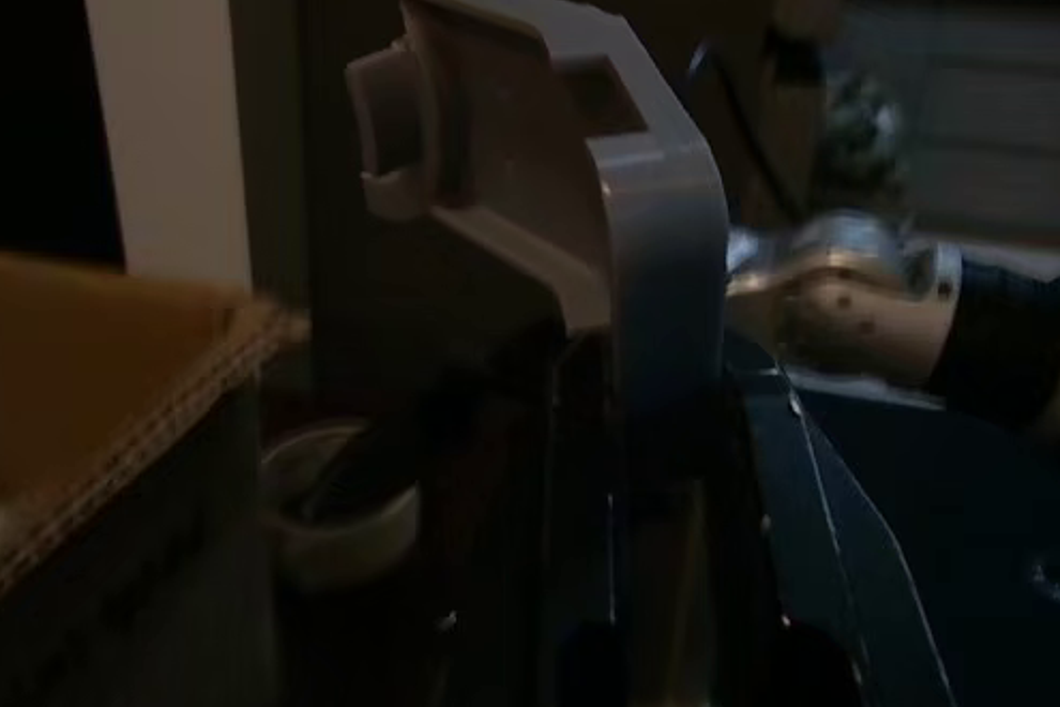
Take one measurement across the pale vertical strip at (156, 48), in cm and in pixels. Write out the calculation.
Physical size ≈ 13.0 cm
Edge pixels: (95, 54), (229, 42)
Size in pixels = √((229 − 95)² + (54 − 42)²) = 135 px
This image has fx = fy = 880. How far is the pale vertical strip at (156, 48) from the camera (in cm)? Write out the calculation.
Depth = focal length × physical size / size in pixels = 880 × 13.0 / 135 = 84.7 cm
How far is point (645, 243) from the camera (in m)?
0.09
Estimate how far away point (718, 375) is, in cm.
9.0
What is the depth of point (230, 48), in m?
0.80
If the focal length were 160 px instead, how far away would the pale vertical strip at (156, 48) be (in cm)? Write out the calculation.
Depth = focal length × physical size / size in pixels = 160 × 13.0 / 135 = 15.4 cm
